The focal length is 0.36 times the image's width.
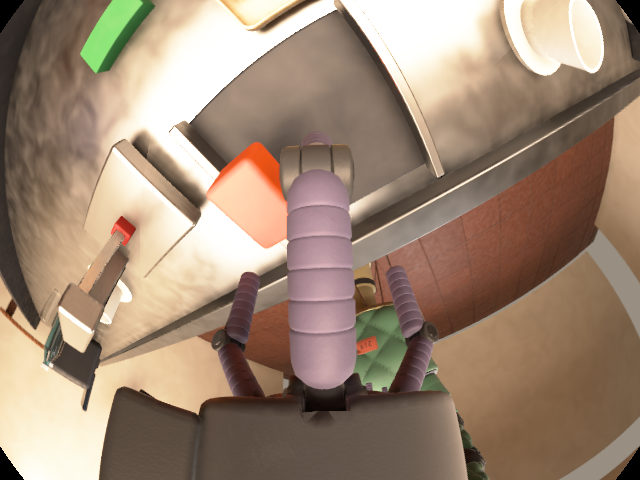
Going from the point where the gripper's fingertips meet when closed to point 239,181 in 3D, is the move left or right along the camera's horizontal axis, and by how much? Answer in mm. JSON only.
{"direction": "left", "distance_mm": 46}

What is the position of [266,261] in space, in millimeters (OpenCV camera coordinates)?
(-78, 31, 326)

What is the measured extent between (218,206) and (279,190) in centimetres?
4.0

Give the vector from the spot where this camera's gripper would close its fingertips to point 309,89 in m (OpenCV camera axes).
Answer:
(-0.009, -0.118, 0.018)

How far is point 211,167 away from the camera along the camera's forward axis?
0.546 feet

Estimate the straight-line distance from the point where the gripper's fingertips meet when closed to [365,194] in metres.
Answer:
0.11

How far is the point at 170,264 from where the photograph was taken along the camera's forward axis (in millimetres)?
324

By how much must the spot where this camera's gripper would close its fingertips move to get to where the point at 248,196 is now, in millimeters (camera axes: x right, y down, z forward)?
(-43, -27, -4)

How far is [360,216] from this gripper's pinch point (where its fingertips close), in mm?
160

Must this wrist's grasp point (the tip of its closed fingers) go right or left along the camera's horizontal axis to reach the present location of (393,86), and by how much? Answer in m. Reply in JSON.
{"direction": "right", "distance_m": 0.053}

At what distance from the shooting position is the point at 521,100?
6.61 inches

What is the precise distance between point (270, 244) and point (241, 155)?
6.2cm

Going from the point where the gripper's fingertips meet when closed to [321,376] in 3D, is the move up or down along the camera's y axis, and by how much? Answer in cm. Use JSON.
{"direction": "down", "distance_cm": 2.4}

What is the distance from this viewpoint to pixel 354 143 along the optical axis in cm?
18.3

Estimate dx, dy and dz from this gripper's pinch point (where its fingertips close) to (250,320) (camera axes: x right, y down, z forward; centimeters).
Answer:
(-4.2, 4.6, -0.8)

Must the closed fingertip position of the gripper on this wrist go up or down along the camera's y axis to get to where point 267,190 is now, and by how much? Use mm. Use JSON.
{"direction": "up", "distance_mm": 30}

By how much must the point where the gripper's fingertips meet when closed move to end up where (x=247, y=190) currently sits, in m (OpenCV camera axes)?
(-0.043, -0.030, -0.007)

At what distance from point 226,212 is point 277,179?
0.04m

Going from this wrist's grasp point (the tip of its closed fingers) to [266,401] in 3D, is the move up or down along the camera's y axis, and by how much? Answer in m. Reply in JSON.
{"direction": "down", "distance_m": 0.030}

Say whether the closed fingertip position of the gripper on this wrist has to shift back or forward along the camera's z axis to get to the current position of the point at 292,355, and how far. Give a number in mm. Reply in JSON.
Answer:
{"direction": "back", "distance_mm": 92}
